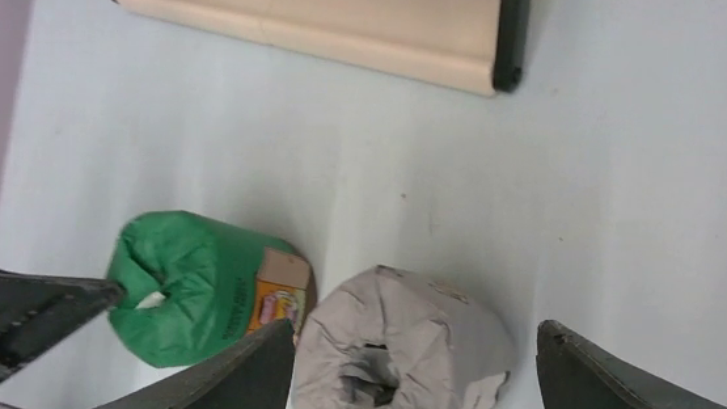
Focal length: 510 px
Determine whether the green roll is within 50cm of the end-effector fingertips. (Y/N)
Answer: Y.
